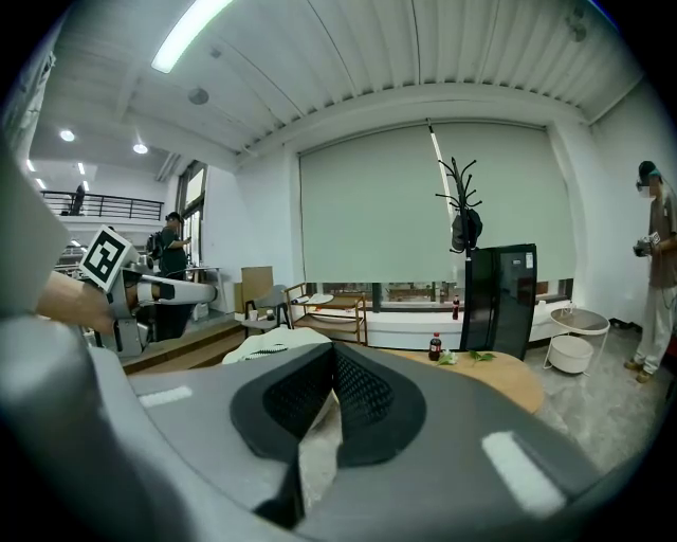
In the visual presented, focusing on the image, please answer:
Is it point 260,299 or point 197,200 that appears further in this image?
point 197,200

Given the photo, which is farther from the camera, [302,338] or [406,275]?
[406,275]

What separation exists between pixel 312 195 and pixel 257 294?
59.69 inches

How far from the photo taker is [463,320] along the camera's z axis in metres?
0.944

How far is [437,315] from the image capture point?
1408 mm

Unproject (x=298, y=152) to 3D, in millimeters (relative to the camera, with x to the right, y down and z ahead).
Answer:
(-505, -1545, 1923)

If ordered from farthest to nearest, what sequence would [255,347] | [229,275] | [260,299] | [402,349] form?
[229,275] > [260,299] > [402,349] > [255,347]

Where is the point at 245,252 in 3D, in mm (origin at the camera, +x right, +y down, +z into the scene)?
(-1315, -177, 2169)

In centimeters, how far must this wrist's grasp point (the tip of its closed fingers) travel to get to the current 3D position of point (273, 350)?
117.0

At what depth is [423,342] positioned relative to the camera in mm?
1321

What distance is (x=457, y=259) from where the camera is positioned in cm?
132.7

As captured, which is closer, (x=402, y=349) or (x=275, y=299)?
(x=402, y=349)

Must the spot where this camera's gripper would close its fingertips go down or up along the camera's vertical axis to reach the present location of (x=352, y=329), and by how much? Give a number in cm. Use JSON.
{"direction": "down", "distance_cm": 47.2}

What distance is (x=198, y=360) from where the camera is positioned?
3.780ft

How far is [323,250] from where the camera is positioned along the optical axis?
6.178 ft

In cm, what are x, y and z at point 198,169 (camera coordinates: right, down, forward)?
(-409.3, -282.9, 346.6)

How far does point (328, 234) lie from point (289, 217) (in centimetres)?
51.0

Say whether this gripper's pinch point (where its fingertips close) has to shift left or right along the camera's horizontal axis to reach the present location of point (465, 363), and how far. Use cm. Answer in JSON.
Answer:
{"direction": "right", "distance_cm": 67.8}

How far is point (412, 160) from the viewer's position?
1417 mm

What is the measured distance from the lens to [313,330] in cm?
130.4

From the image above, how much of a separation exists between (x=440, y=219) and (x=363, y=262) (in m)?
0.900

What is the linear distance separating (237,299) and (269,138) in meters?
2.406

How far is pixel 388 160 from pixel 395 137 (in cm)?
31.9

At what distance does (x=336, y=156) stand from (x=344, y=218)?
0.814 meters

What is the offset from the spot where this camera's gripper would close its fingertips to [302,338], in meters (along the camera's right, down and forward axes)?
(-0.266, 0.550, 1.116)

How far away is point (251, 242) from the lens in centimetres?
211.2

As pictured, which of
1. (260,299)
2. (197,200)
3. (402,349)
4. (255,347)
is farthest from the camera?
(197,200)
